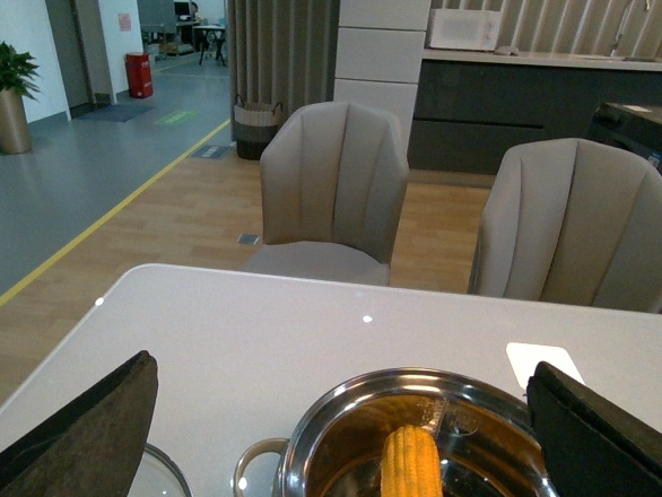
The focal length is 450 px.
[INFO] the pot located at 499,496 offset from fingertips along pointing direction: 0.16 m
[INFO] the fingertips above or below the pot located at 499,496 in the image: above
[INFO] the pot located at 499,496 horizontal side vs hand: right
